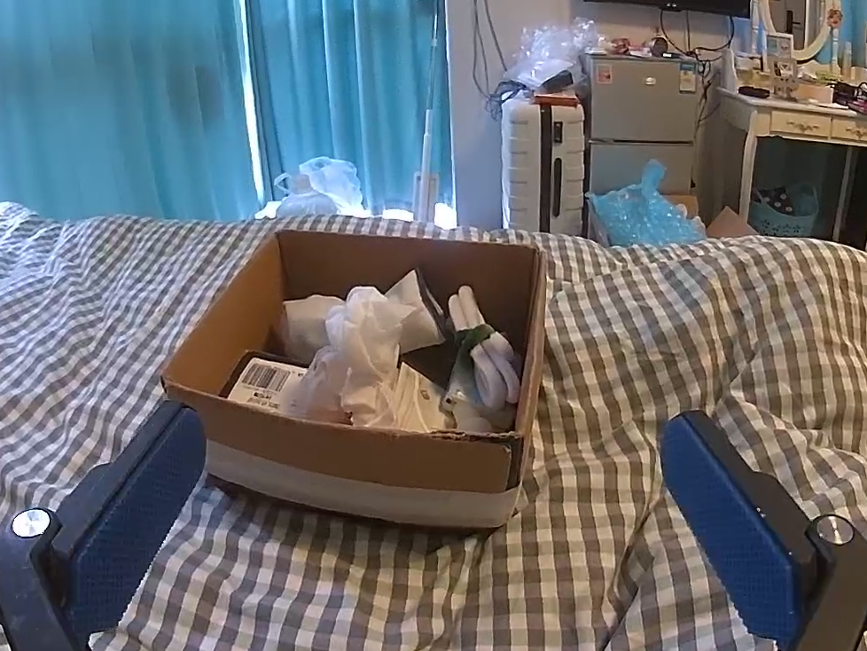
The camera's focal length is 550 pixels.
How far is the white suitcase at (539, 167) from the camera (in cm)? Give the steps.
Physical size ≈ 28.6 cm
Edge pixels: (502, 167), (583, 167)
Size in pixels = 583 - 502 = 81 px
Depth = focal length × physical size / size in pixels = 550 × 28.6 / 81 = 194.2 cm
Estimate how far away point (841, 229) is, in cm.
199.3
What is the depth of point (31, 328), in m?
0.47
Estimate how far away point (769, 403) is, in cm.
31.9
